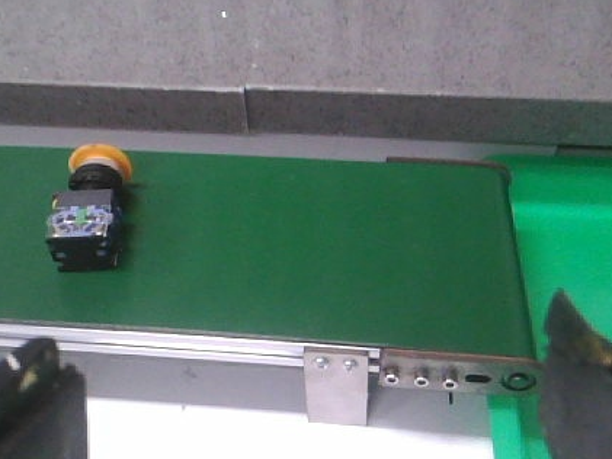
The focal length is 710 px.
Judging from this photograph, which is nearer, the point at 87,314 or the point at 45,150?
the point at 87,314

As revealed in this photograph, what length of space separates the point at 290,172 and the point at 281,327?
0.406 ft

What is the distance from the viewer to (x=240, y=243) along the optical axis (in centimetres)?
42.1

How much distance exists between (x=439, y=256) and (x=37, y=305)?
0.23 meters

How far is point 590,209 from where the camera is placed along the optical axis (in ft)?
1.74

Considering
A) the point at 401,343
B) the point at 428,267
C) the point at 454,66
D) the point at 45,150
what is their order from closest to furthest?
1. the point at 401,343
2. the point at 428,267
3. the point at 45,150
4. the point at 454,66

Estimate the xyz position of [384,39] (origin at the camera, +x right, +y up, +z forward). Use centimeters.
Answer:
(6.1, 14.8, 55.1)

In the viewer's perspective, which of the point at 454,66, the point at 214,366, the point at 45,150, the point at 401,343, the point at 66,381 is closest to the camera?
the point at 66,381

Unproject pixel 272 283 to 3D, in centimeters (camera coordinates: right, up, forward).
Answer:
(-1.9, -3.0, 40.0)

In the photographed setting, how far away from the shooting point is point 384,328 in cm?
37.6

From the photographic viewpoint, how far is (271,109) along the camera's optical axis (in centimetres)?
51.2

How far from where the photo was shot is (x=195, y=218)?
1.433 feet

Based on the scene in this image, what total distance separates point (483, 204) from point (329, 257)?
10.4 centimetres

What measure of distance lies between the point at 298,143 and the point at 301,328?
193 mm

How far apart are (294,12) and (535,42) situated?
0.19 meters

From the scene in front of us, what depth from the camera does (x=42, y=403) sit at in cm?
10.2

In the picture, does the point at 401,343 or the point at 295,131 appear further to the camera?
the point at 295,131

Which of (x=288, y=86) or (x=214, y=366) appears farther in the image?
(x=288, y=86)

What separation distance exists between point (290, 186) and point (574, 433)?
0.36 m

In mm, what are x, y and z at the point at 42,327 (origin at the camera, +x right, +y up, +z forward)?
(-140, -52, 384)

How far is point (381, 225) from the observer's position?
43.0 centimetres

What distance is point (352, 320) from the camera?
0.38 meters

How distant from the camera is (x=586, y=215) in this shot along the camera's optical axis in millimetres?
529
